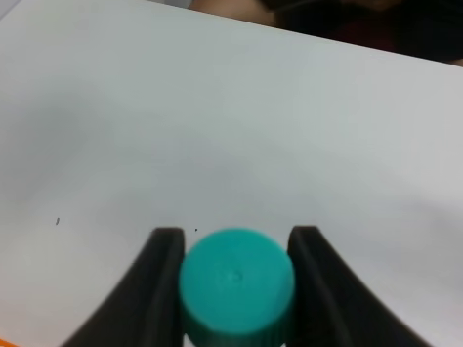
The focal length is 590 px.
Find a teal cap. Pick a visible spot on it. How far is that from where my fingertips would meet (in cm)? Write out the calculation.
Where the fingertips would meet: pixel (236, 270), depth: about 12.4 cm
Teal cap: pixel (236, 276), depth: about 9.8 cm
Ahead = object depth - fingertip depth = 9.8 - 12.4 = -2.6 cm
Right of the fingertips: about -0.1 cm
Down from the fingertips: about -0.5 cm
Straight-line distance = sqrt(ahead^2 + right^2 + down^2) = sqrt((-2.6)^2 + (-0.1)^2 + (-0.5)^2) = 2.6 cm
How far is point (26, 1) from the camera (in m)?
0.744
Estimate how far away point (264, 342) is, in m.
0.093
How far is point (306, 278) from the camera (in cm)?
10.1
